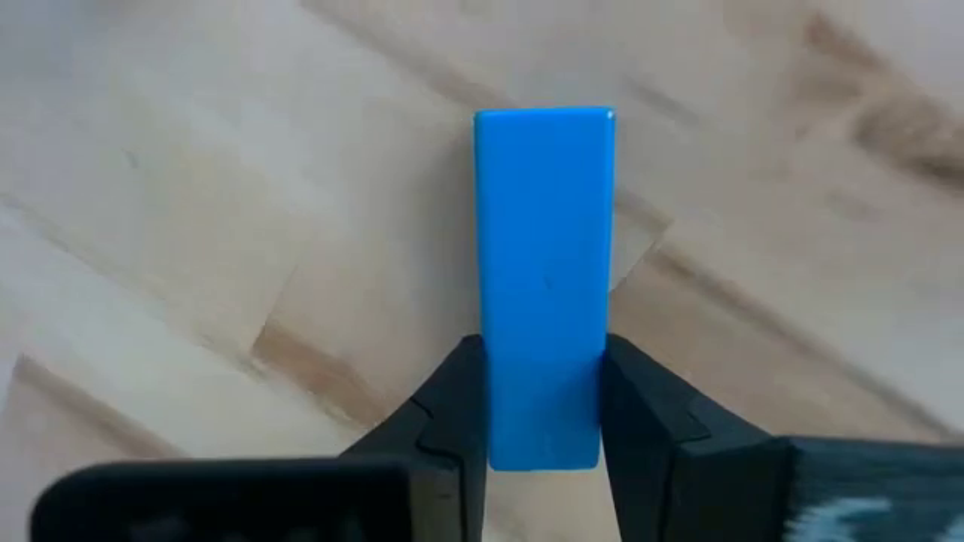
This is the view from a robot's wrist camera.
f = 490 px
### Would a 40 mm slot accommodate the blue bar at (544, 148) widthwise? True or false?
True.

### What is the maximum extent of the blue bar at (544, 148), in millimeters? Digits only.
66

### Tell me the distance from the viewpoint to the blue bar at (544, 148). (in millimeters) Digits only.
80

